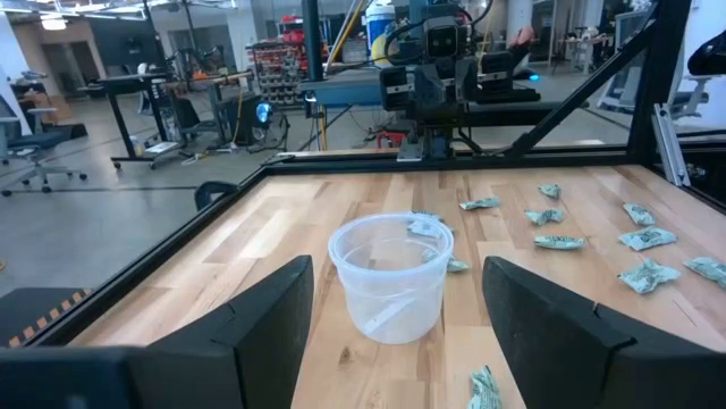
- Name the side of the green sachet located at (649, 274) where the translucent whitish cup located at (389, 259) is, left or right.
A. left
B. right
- A. left
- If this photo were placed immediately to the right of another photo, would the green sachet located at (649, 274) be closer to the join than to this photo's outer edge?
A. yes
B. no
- B. no
